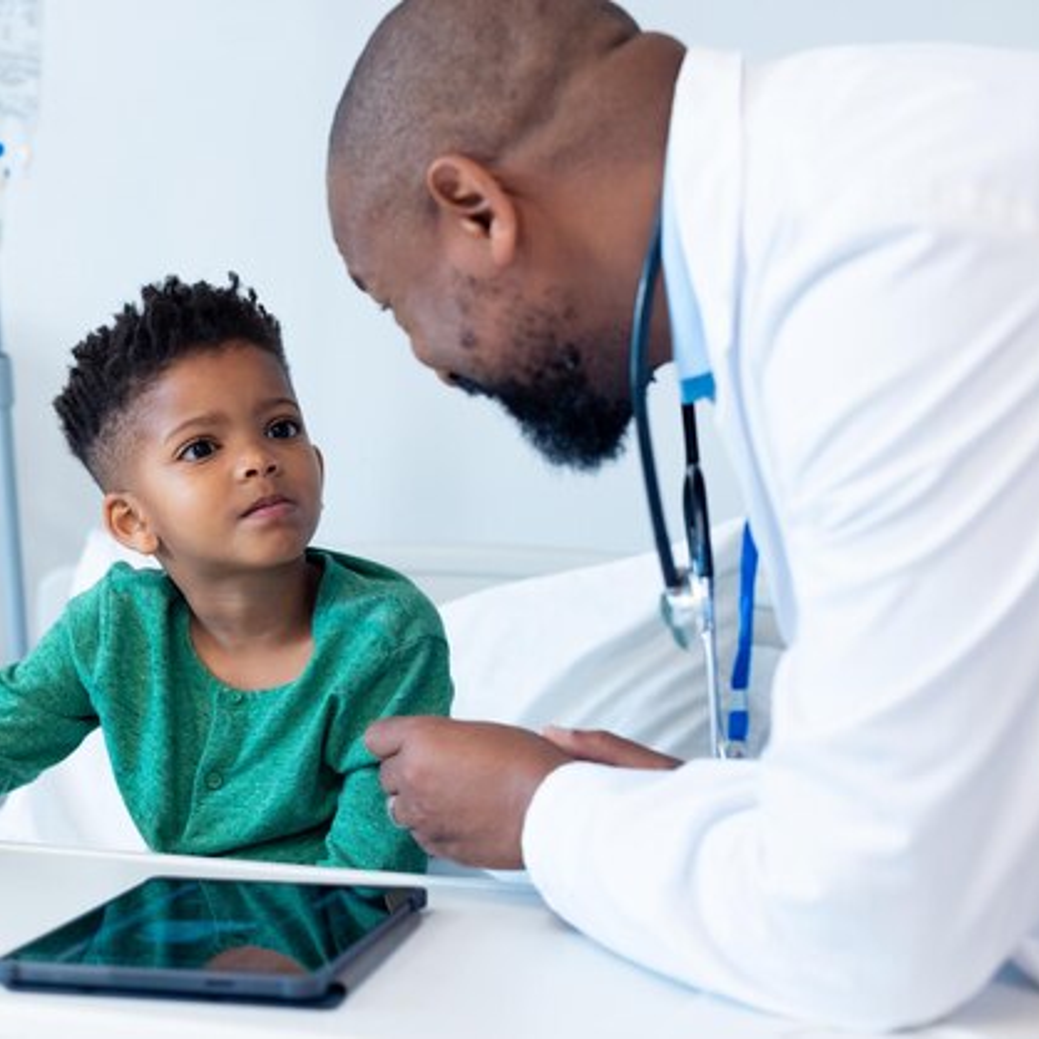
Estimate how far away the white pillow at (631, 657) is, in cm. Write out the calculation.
Endpoints: (450, 644), (782, 644)
Actual span ≈ 34.5 cm
Span in pixels = 782 - 450 = 332 px
Focal length ≈ 1690 px
Distance = focal length * actual span / span in pixels = 1690 * 34.5 / 332 = 175.6 cm
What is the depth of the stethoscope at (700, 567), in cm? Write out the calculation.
Endpoints: (656, 230), (737, 757)
Actual span ≈ 33.3 cm
Span in pixels = sqrt((737 - 656)^2 + (757 - 230)^2) = 533 px
Distance = focal length * actual span / span in pixels = 1690 * 33.3 / 533 = 105.6 cm
